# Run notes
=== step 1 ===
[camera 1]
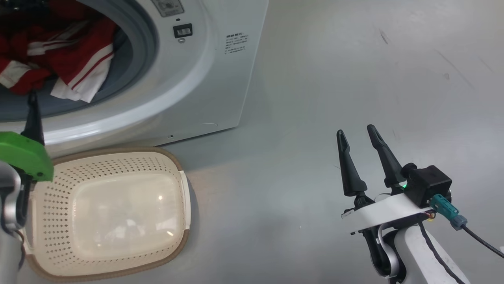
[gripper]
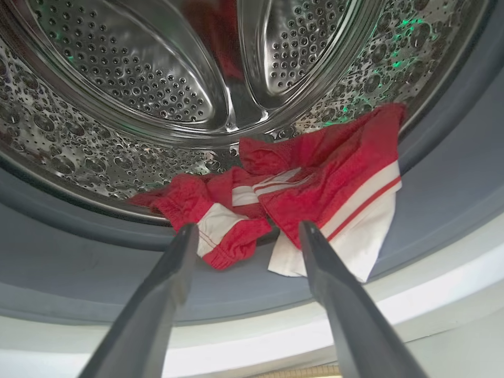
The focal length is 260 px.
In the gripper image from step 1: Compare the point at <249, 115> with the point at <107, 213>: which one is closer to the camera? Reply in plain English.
Weighing the point at <249, 115> against the point at <107, 213> for camera distance, the nearer is the point at <107, 213>.
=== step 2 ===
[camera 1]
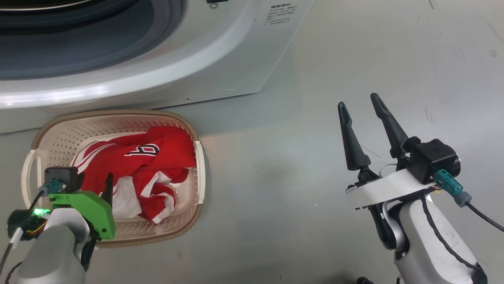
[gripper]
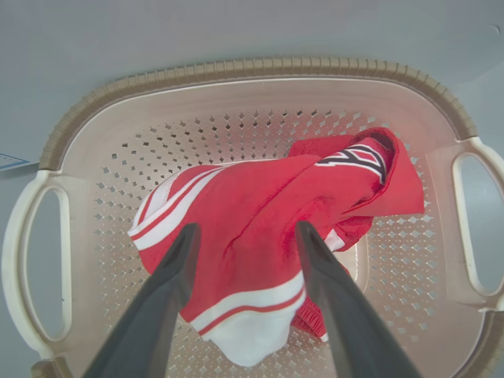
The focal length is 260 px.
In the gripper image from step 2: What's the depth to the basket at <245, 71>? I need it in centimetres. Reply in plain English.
Measured from the camera, the basket at <245, 71> is 16 cm away.
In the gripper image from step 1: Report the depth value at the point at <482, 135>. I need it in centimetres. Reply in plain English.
The z-distance from the camera to the point at <482, 135> is 13 cm.
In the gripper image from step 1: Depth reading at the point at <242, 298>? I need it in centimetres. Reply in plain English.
The distance between the lens and the point at <242, 298> is 16 cm.
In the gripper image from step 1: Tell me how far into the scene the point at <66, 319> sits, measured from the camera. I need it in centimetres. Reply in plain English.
Measured from the camera, the point at <66, 319> is 14 cm away.
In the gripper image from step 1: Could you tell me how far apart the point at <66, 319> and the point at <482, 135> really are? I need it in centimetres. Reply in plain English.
A string stretched from the point at <66, 319> to the point at <482, 135> would measure 25 cm.
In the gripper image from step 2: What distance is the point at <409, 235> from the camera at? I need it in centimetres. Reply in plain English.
As far as I can tell, the point at <409, 235> is 18 cm from the camera.
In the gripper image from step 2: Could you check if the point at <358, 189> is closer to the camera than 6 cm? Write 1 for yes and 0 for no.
0
